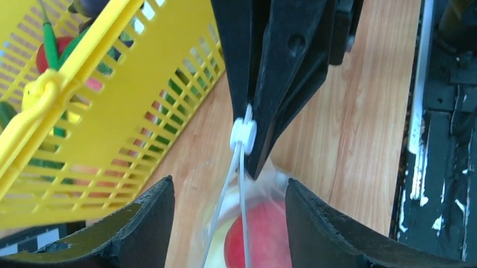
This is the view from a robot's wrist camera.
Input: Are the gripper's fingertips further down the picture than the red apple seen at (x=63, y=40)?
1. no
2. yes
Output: 2
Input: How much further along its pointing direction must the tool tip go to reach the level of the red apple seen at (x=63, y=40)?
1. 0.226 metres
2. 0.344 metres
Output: 2
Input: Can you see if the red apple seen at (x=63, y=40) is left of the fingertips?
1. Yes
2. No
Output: 1
